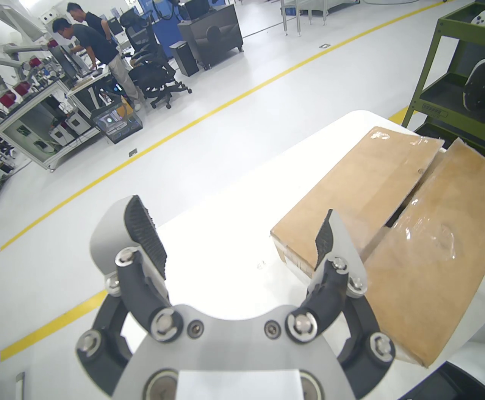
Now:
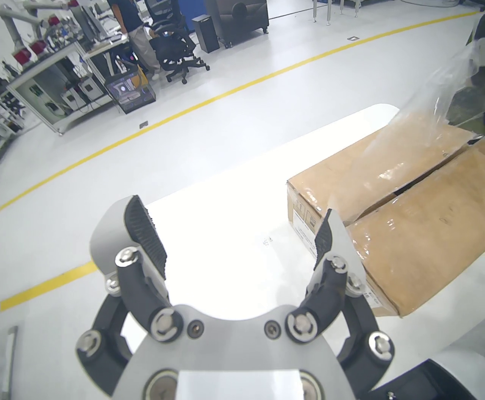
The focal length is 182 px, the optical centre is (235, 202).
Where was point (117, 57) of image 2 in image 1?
[101, 89]
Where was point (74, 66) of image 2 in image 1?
[59, 103]
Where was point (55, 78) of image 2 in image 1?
[41, 117]
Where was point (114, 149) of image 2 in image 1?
[106, 180]
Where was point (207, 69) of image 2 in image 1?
[189, 92]
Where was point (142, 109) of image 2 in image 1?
[130, 137]
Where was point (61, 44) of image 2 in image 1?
[45, 83]
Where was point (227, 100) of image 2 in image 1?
[211, 120]
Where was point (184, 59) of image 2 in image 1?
[166, 85]
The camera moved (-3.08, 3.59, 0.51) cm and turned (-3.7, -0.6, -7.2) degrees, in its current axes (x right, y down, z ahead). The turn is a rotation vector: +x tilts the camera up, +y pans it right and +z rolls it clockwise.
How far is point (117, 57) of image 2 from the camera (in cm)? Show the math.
Same point in image 1: (101, 89)
Lens distortion: too large to triangulate
Depth ≈ 229.7 cm
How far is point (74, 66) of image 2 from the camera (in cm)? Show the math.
Same point in image 1: (59, 103)
Lens distortion: too large to triangulate
Depth ≈ 266.6 cm
